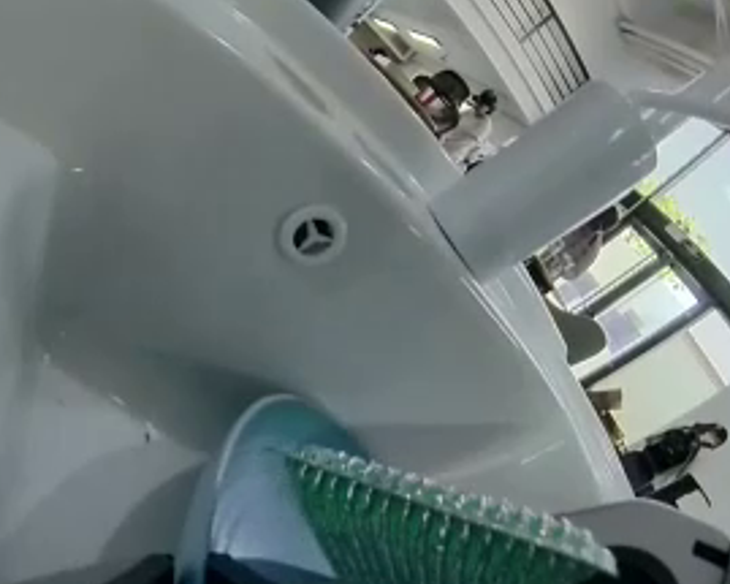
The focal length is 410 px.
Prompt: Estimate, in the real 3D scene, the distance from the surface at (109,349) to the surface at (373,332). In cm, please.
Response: 12.7 centimetres.

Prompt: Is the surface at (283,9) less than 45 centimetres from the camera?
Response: Yes.

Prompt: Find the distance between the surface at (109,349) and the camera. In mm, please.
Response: 150 millimetres.

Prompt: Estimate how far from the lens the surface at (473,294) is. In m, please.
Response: 0.226 metres.

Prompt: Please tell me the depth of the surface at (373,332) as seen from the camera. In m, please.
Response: 0.212 metres.

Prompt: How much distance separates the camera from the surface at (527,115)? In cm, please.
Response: 569.1 centimetres.

